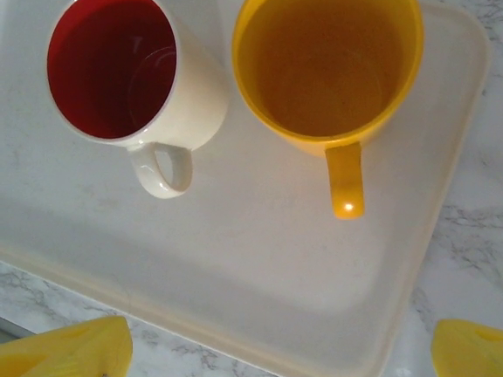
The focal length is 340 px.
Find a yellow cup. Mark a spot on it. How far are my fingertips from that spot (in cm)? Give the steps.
Where the fingertips would meet: at (281, 335), depth ≈ 9.3 cm
Yellow cup: at (327, 65), depth ≈ 23.0 cm
Forward = object depth - fingertip depth = 23.0 - 9.3 = 13.7 cm
Right of the fingertips ≈ 3.2 cm
Down from the fingertips ≈ -12.8 cm
Straight-line distance = √(forward² + right² + down²) = √(13.7² + 3.2² + (-12.8)²) = 19.0 cm
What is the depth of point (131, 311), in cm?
27.4
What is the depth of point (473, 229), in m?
0.228
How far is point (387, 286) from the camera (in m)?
0.237
